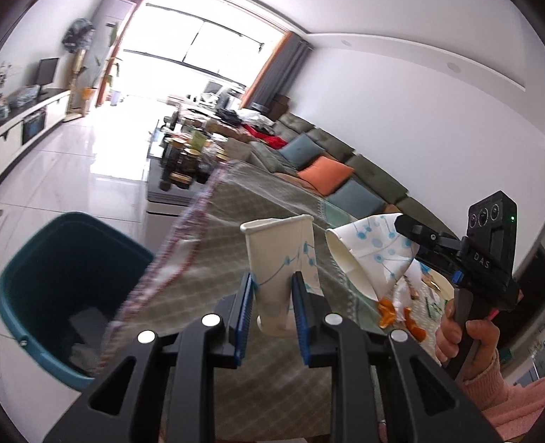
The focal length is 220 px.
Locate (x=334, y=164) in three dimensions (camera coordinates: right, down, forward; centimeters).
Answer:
(56.8, -52.1, 189.8)

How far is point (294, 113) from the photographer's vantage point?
10.117 ft

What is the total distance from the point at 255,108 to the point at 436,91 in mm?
2602

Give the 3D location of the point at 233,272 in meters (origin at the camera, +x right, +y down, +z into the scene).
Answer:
(-0.036, 0.047, 0.193)

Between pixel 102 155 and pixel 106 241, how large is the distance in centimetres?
179.4

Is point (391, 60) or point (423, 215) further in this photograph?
point (391, 60)

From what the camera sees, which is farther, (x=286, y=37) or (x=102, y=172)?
(x=286, y=37)

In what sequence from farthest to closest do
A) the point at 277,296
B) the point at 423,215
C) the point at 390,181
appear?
1. the point at 390,181
2. the point at 423,215
3. the point at 277,296

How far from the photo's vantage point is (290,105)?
3.175 m

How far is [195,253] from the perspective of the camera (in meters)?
0.193

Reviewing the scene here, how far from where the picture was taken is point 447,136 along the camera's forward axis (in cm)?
139.4

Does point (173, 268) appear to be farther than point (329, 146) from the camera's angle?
No

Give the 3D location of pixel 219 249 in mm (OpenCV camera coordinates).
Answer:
(-54, 28, 214)

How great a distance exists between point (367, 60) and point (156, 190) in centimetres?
299.1

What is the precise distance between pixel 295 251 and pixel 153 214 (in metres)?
0.779

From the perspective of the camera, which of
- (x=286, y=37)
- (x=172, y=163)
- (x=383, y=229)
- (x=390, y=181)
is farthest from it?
(x=286, y=37)

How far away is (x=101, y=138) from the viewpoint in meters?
1.559

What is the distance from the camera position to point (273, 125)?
283.0 cm

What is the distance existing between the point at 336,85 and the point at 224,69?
8.637 ft

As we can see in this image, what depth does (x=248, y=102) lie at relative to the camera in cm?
318.4

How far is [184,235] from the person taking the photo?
208 millimetres

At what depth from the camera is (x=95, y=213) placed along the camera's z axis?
3.107 feet

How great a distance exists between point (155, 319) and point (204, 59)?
16.127ft
